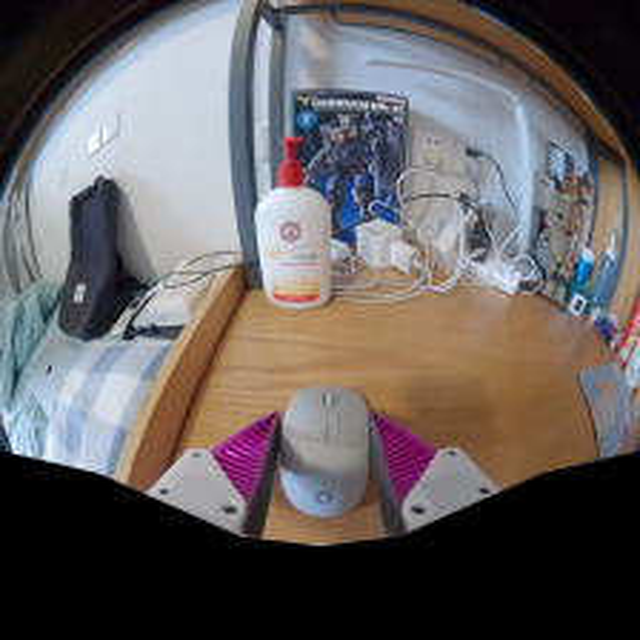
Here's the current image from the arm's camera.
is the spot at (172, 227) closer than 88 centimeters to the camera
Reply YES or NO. YES
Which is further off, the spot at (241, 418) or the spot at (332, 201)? The spot at (332, 201)
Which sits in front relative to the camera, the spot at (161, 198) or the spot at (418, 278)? The spot at (418, 278)
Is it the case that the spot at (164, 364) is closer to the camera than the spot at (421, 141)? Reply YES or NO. YES
